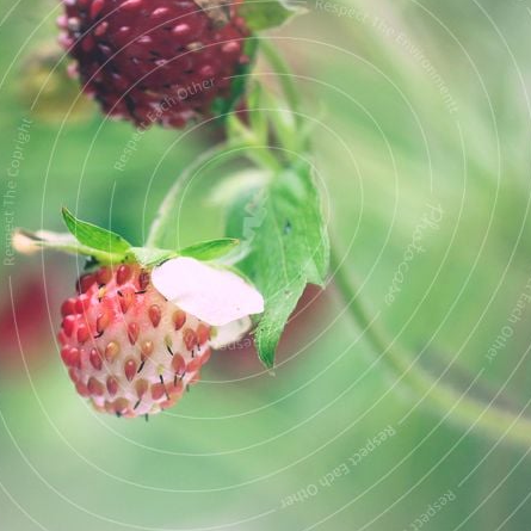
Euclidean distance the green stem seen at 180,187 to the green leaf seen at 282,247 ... 0.9 centimetres
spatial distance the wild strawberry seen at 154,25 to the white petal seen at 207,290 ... 1.8 centimetres
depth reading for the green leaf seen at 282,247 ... 9.5 centimetres
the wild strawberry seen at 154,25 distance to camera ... 9.3 centimetres
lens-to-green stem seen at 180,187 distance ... 9.9 centimetres
